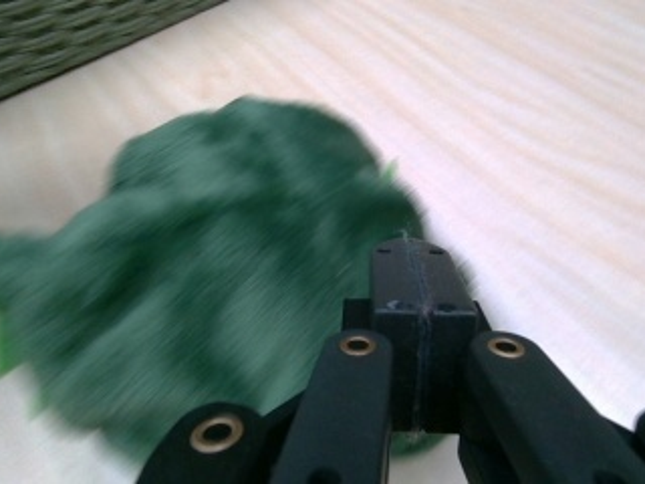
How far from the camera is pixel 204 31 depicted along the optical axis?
0.33 metres

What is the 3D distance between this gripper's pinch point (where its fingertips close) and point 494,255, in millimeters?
102

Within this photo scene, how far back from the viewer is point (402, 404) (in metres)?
0.07

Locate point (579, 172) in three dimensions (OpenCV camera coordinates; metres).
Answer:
(0.130, -0.035, 0.211)

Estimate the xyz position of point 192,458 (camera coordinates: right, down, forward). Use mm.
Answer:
(-15, 25, 53)

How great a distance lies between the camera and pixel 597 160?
0.21 m

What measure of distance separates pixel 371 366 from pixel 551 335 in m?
0.14

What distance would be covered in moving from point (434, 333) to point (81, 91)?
12.58 inches

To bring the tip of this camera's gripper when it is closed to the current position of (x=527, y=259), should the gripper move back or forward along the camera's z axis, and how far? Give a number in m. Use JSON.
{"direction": "forward", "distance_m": 0.079}

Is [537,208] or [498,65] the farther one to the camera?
[498,65]

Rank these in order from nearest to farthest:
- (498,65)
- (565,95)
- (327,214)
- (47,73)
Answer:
(327,214)
(565,95)
(498,65)
(47,73)

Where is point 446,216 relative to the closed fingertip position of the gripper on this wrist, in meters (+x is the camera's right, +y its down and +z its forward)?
(0.041, -0.019, 0.098)

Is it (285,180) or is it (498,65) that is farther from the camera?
(498,65)

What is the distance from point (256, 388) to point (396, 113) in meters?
0.19

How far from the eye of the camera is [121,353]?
10.1 cm

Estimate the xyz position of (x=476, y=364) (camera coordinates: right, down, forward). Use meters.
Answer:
(0.023, 0.018, 0.064)

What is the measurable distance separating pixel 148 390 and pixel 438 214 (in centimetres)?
15.2

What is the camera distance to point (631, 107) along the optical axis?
0.23 metres

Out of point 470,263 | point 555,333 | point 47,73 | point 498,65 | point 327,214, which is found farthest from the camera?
point 47,73

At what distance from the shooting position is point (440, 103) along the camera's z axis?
0.823 ft

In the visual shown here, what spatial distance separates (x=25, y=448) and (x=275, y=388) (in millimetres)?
136

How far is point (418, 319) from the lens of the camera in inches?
2.87

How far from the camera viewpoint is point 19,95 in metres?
0.32

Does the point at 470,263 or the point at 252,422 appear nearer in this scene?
the point at 252,422

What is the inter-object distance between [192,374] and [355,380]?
5.3 centimetres

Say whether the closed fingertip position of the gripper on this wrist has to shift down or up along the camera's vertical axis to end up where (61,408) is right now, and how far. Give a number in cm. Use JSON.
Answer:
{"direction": "down", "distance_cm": 3.0}

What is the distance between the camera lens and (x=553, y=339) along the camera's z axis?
0.17 meters
